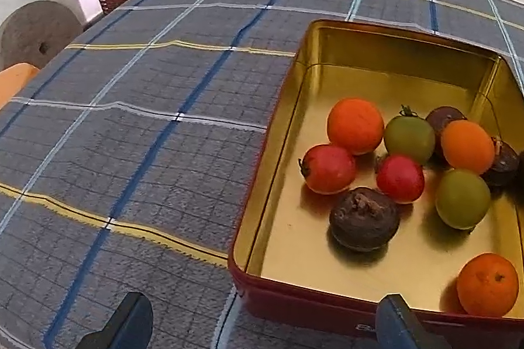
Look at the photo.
### In the image, should the big orange @ (x=486, y=284) move up or down to reach the dark brown fruit @ (x=363, y=218)?
up

### Getting the dark brown fruit @ (x=363, y=218) to the big orange @ (x=486, y=284) means moving it which way on screen, right or left?
right

### Pretend the robot grabs the small red tomato @ (x=327, y=168) and brings it to the big orange @ (x=486, y=284). Does the gripper carry it left or right in the frame?
right

